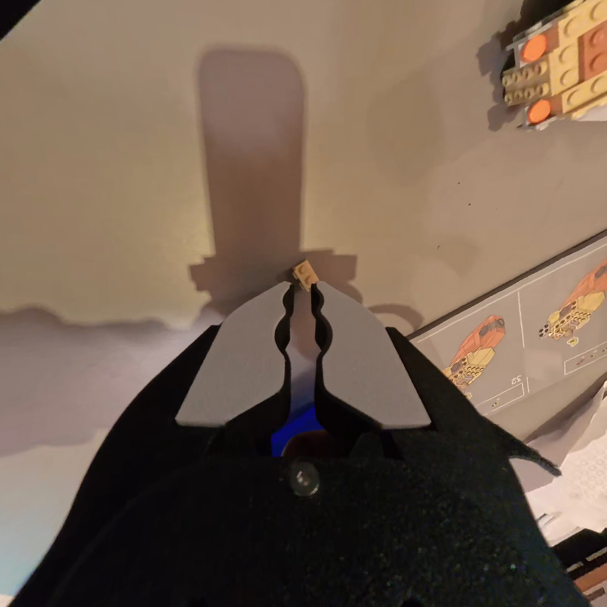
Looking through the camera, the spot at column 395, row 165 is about 0.140 m away.
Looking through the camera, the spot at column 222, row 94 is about 0.116 m away.
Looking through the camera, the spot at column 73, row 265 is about 0.132 m away.
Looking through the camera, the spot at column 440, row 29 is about 0.120 m away.
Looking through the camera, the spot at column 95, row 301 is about 0.140 m away.
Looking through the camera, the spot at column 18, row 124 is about 0.108 m away.
